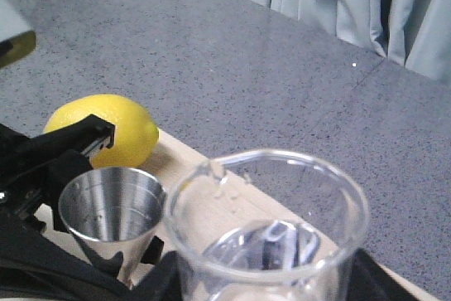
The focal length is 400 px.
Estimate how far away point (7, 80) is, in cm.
44.3
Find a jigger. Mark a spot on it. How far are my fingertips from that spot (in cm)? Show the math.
Where the fingertips would meet: at (270, 279), depth ≈ 11.7 cm
Jigger: at (111, 206), depth ≈ 20.3 cm
Ahead = object depth - fingertip depth = 20.3 - 11.7 = 8.6 cm
Right of the fingertips ≈ -7.9 cm
Down from the fingertips ≈ -1.3 cm
Straight-line distance = √(ahead² + right² + down²) = √(8.6² + (-7.9)² + (-1.3)²) = 11.7 cm
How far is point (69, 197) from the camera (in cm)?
18.4
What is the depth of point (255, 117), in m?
0.450
